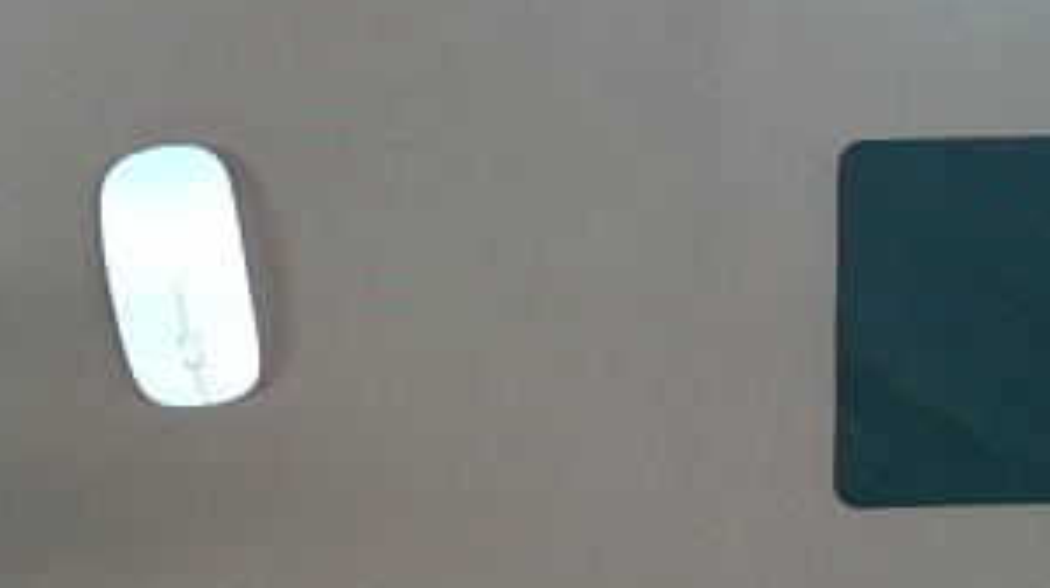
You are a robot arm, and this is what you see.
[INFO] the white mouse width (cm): 6
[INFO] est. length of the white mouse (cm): 11
